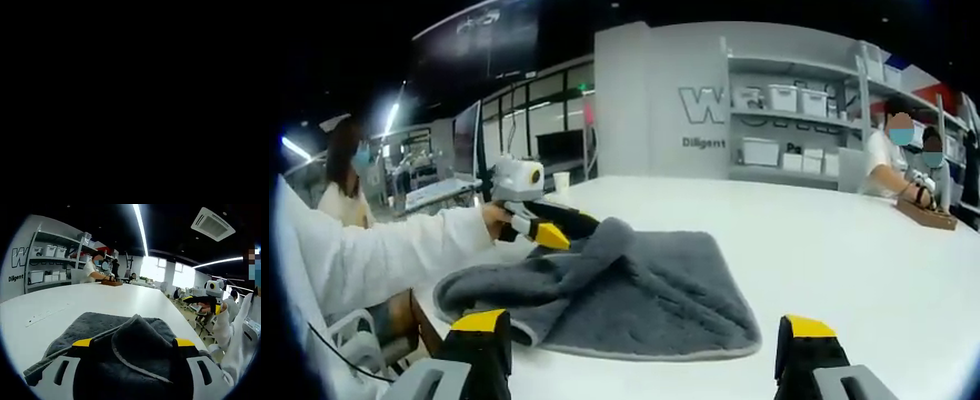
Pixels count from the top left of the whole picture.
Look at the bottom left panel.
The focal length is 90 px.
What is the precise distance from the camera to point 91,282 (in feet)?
4.438

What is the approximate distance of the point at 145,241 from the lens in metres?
3.011

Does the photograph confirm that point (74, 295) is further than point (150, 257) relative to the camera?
No

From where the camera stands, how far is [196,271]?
516.2cm

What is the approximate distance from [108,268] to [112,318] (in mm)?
2231

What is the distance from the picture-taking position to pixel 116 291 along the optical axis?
84.8 cm

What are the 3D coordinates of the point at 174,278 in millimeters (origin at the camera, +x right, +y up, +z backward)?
(3138, 1715, -5701)

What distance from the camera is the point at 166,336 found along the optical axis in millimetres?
234

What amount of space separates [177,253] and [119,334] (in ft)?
18.255

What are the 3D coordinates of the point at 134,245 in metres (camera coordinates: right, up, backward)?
(0.110, 3.184, -4.156)

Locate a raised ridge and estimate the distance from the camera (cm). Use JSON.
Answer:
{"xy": [138, 326], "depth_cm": 13.1}

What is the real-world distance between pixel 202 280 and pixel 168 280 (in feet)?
10.575

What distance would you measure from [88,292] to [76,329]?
1.666ft

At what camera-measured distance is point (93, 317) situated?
281mm

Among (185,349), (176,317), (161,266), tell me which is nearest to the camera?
(185,349)

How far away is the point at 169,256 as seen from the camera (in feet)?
16.580

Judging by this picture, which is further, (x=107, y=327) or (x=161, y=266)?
(x=161, y=266)

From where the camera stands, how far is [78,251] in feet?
5.835
